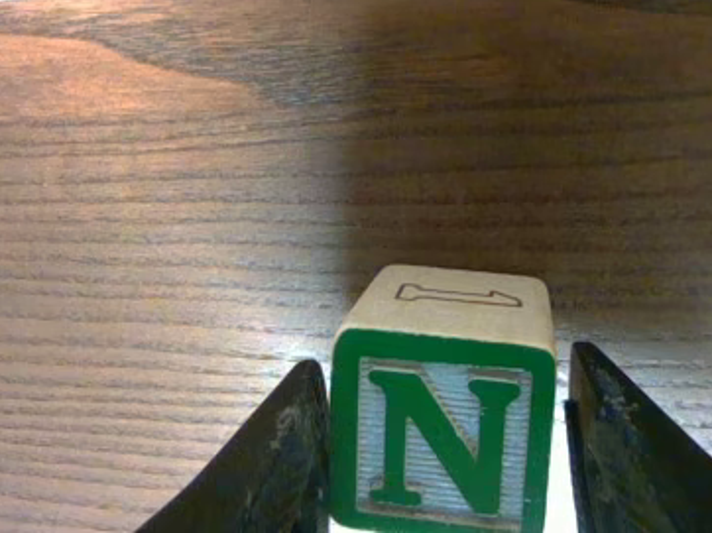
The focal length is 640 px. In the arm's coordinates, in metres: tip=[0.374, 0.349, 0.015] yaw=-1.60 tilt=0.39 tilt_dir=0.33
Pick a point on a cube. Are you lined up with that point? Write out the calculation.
Cube: at (443, 353)
Going straight down, the gripper lands at: (428, 410)
Gap right in the image: about 0.003 m
Gap up in the image: about 0.013 m
Image right, in the arm's axes = (cos(yaw), sin(yaw)) = (cos(-1.60), sin(-1.60)) = (-0.029, -1.000)
Image up, in the arm's axes = (-sin(yaw), cos(yaw)) = (1.000, -0.029)
Move = gap right * image right + gap up * image up = 0.003 * (-0.029, -1.000) + 0.013 * (1.000, -0.029) = (0.013, -0.003) m
Goal = tip + move = (0.374, 0.349) + (0.013, -0.003) = (0.387, 0.346) m
Distance to move = sqrt(0.013^2 + (-0.003)^2) = 0.013 m
Lined up (within 0.02 m)? 0.013 < 0.02, so yes
